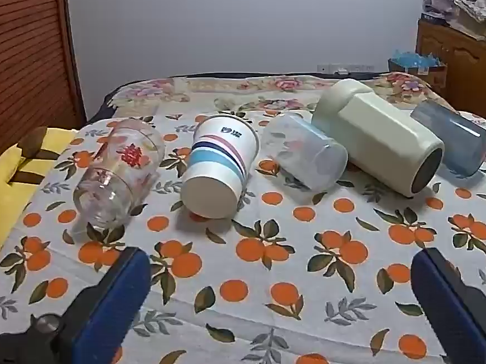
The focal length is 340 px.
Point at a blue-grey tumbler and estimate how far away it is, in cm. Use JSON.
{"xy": [452, 134], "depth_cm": 37.0}
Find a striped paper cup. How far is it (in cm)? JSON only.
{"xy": [218, 165], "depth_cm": 28.6}
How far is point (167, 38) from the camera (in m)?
2.040
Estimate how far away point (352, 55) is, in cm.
231.9
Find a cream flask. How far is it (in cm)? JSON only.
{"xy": [377, 134], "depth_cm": 33.0}
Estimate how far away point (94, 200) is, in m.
0.257
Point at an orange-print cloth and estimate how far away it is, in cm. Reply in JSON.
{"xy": [285, 320], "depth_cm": 21.3}
